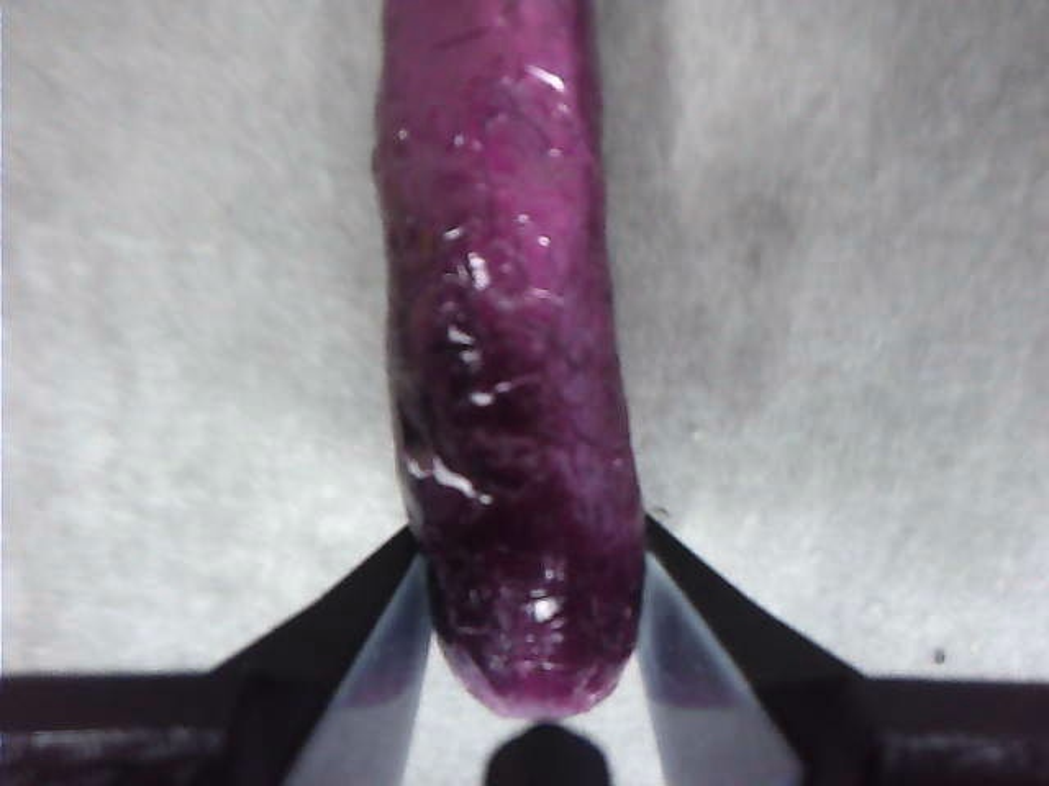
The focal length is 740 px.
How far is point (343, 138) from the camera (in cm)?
13.4
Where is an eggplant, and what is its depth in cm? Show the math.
Pixel: (510, 411)
Edges: (389, 367), (613, 343)
Size in the image = sqrt((613 - 389)^2 + (367 - 343)^2) = 225 px
True size: about 3.2 cm
Depth = focal length * true size / size in the image = 740 * 3.2 / 225 = 10.5 cm
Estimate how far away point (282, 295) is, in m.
0.144
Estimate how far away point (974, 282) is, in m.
0.128
